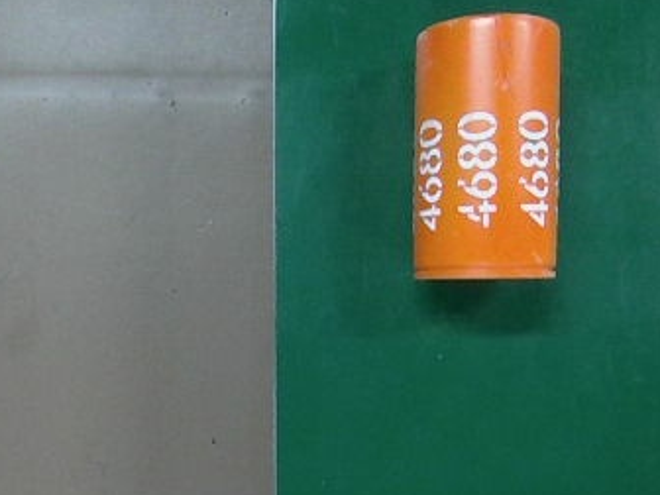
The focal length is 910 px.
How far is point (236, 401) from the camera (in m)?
0.40
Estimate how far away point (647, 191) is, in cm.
31.3
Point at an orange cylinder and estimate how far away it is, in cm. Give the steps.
Pixel: (488, 69)
Edges: (486, 14), (486, 277)
Apparent span = 277 - 14 = 263 px
Actual span ≈ 8.0 cm
Distance from the camera = focal length · actual span / apparent span = 910 · 8.0 / 263 = 27.7 cm
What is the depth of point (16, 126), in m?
0.39
